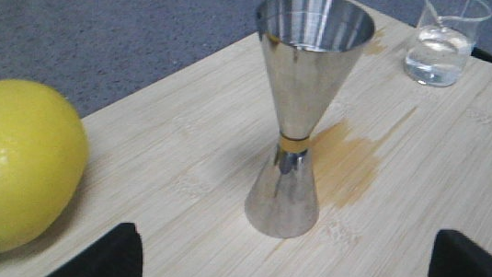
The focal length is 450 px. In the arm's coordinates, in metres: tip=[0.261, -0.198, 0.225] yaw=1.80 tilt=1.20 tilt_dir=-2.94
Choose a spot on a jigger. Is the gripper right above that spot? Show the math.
Jigger: pixel (299, 110)
Going straight down, the gripper lands: below the image
Gap right in the image ≈ 0.006 m
Gap up in the image ≈ 0.081 m
Image right, in the arm's axes = (cos(yaw), sin(yaw)) = (cos(1.80), sin(1.80)) = (-0.227, 0.974)
Image up, in the arm's axes = (-sin(yaw), cos(yaw)) = (-0.974, -0.227)
Move = gap right * image right + gap up * image up = 0.006 * (-0.227, 0.974) + 0.081 * (-0.974, -0.227) = (-0.080, -0.013) m
Target = tip + move = (0.261, -0.198) + (-0.080, -0.013) = (0.181, -0.211) m
Distance to move = sqrt((-0.080)^2 + (-0.013)^2) = 0.081 m
Lined up (within 0.02 m)? 0.081 >= 0.02, so no
